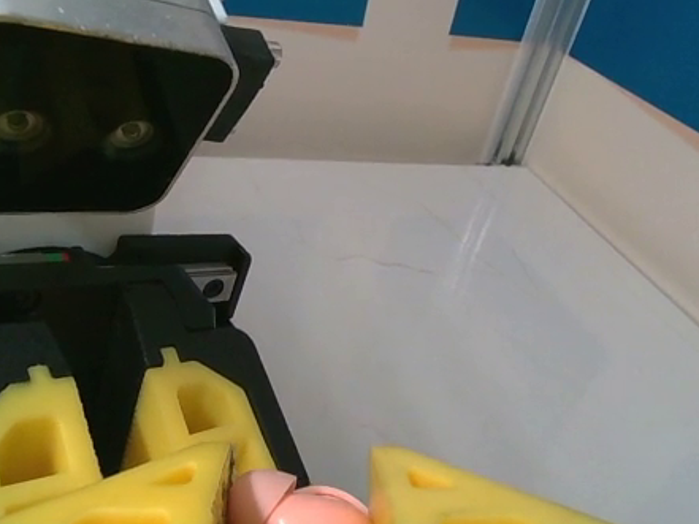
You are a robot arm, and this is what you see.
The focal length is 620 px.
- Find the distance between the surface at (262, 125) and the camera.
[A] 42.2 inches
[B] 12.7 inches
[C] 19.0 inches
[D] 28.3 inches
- [D] 28.3 inches
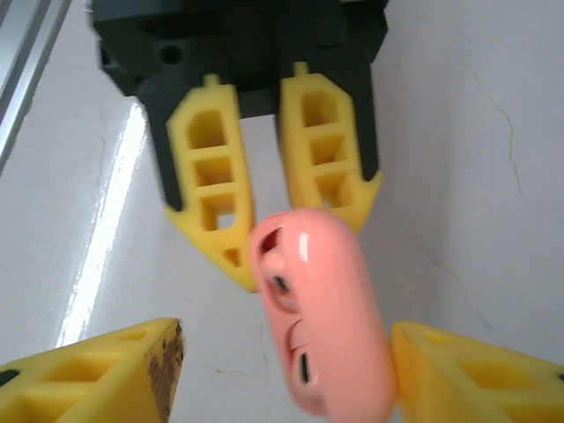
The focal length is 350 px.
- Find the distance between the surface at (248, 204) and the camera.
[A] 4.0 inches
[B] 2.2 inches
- [A] 4.0 inches
